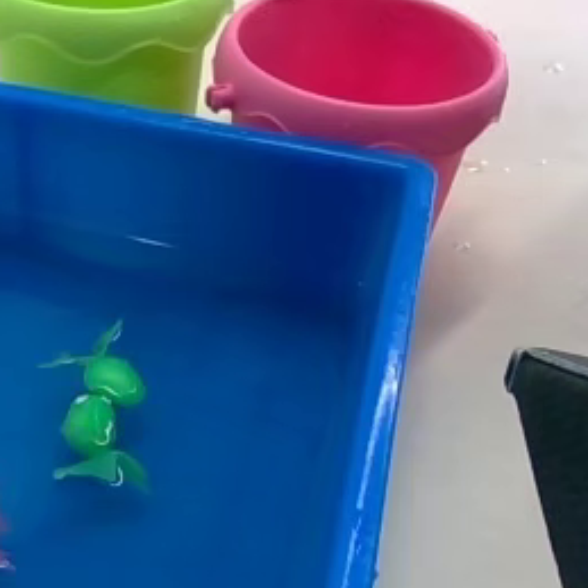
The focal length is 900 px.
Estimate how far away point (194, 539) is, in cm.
27.4
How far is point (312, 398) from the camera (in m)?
0.320
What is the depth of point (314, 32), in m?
0.383
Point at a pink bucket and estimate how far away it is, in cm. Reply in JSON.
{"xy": [375, 69], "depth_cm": 39.1}
